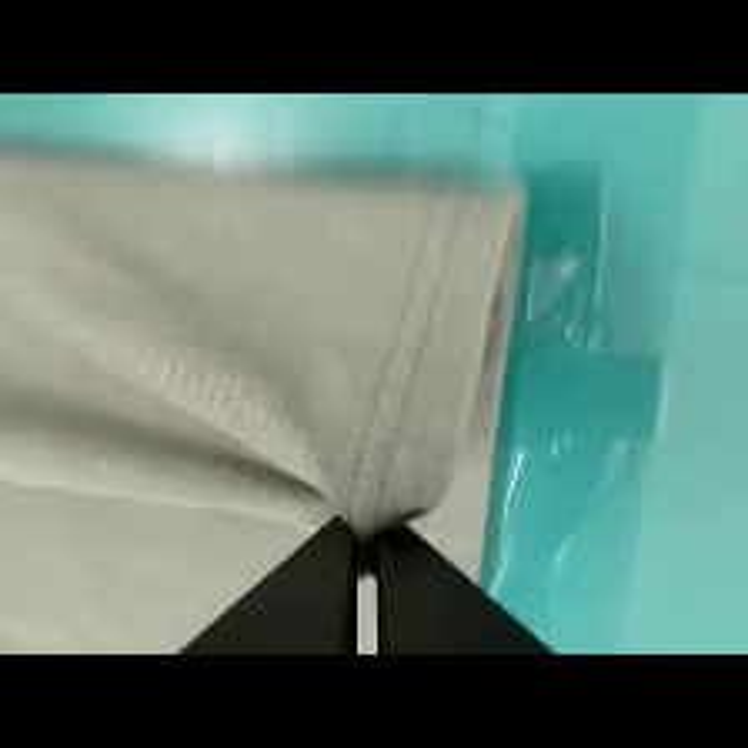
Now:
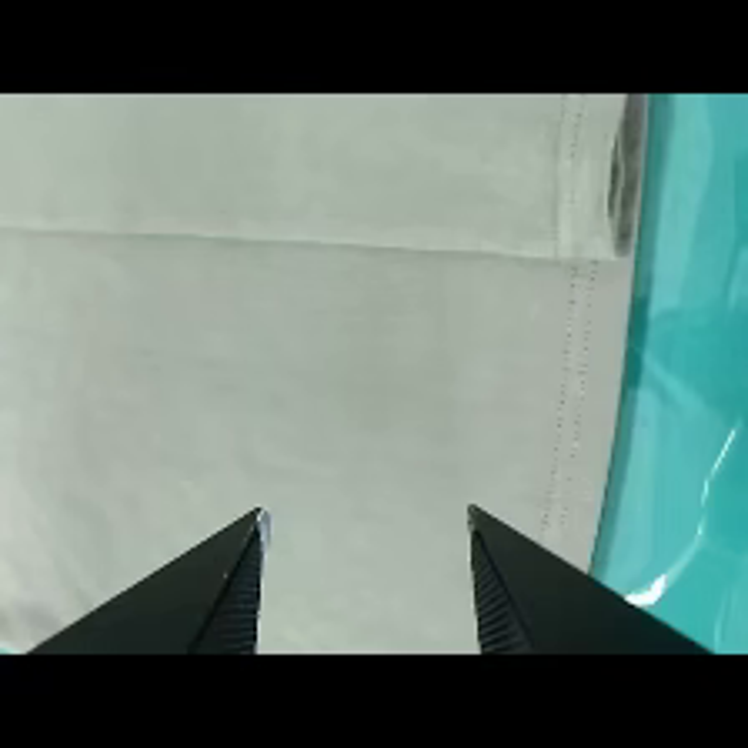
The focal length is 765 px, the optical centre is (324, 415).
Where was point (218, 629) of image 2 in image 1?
on the gripper
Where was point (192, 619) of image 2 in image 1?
on the gripper
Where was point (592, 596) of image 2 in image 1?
on the gripper
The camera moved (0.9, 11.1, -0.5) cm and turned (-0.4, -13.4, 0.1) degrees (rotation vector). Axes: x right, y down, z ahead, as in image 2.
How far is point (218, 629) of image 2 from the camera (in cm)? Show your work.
Match in image 1: it moves with the camera, so can't triangulate
Depth ≈ 12.9 cm
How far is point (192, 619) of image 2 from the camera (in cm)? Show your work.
Match in image 1: it moves with the camera, so can't triangulate
Depth ≈ 11.6 cm
